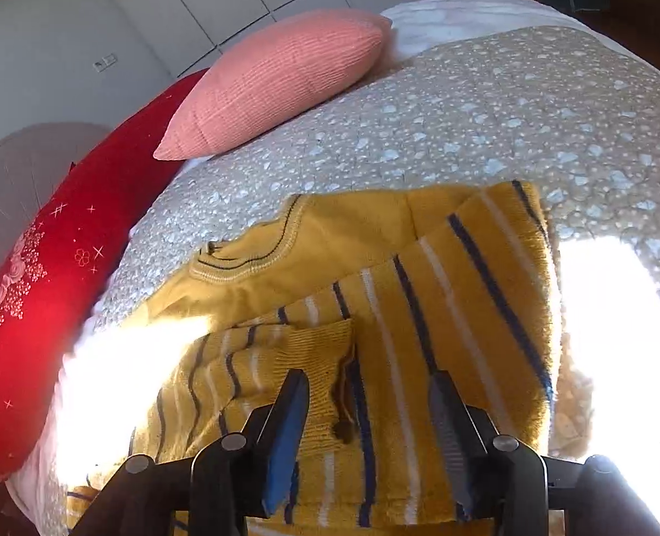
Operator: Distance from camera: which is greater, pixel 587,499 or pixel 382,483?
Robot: Pixel 382,483.
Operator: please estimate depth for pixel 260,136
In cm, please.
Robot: About 53.8 centimeters.
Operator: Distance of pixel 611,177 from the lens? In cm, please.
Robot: About 16.0 centimeters.
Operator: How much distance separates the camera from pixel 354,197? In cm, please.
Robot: About 25.5 centimeters.
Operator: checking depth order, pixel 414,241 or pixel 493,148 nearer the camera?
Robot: Pixel 414,241.
